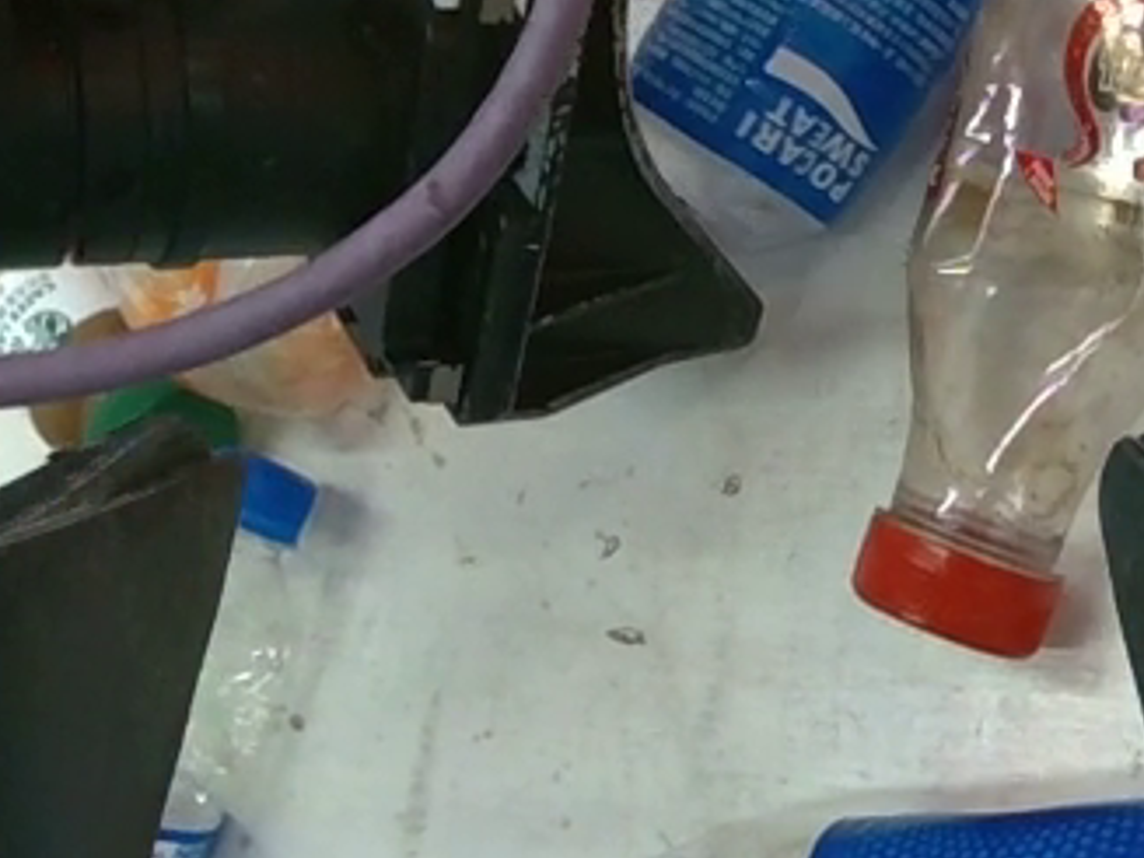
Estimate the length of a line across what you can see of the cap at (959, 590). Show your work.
True size ≈ 3.9 cm
Endpoints: (858, 550), (1046, 625)
Apparent size = √((1046 − 858)² + (625 − 550)²) = 202 px
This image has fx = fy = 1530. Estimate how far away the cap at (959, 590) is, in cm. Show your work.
Distance from the camera = focal length × true size ÷ apparent size = 1530 × 3.9 ÷ 202 = 29.5 cm
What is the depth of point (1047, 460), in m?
0.293
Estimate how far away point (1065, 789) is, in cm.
30.3
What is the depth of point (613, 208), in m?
0.316
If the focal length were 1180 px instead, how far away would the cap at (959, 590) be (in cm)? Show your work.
Distance from the camera = focal length × true size ÷ apparent size = 1180 × 3.9 ÷ 202 = 22.8 cm
